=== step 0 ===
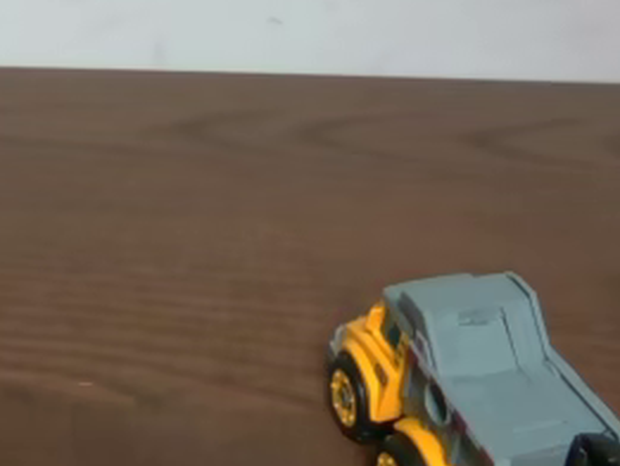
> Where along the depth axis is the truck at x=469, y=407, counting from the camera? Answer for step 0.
26cm
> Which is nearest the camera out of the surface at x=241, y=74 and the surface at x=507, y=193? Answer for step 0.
the surface at x=507, y=193
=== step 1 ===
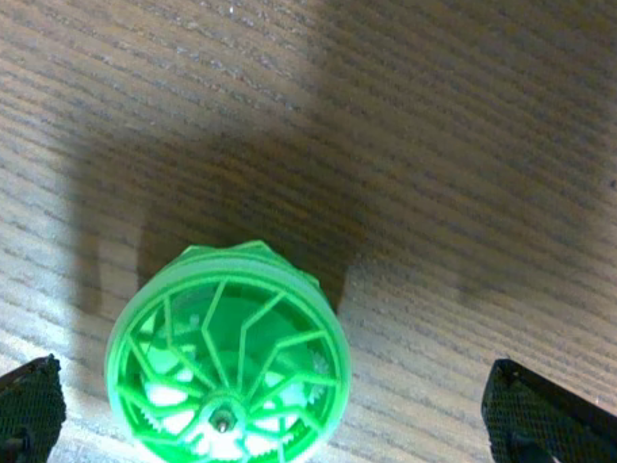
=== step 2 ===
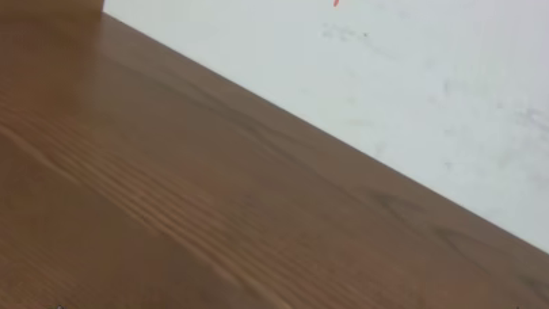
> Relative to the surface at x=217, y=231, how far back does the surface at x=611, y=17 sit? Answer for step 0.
18cm
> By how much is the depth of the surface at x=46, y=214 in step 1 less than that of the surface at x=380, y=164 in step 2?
52cm
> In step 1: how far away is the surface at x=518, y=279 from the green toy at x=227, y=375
8cm
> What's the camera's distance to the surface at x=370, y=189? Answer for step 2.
55cm
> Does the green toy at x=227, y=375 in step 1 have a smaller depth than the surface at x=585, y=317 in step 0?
yes
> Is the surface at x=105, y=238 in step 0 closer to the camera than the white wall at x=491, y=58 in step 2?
yes
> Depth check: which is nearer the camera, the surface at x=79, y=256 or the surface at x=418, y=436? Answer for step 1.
the surface at x=79, y=256
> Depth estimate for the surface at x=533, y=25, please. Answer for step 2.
51cm
